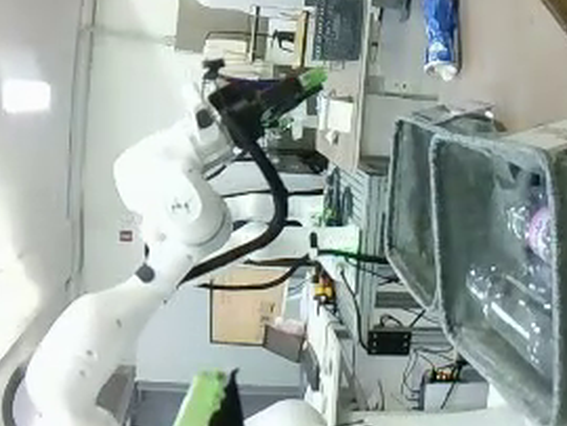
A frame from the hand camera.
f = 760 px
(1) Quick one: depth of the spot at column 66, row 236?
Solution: Its depth is about 551.8 centimeters.
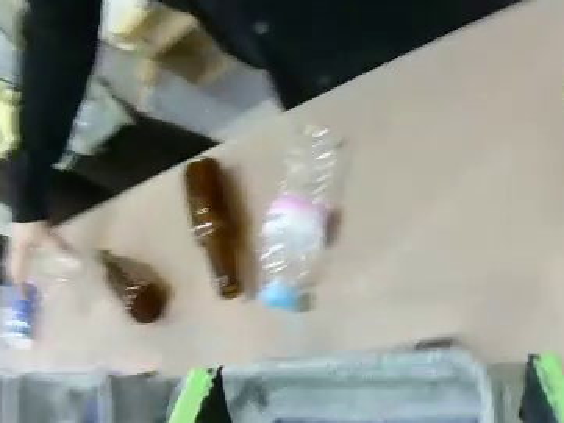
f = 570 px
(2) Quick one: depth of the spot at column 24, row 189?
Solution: Its depth is about 79.0 centimeters.
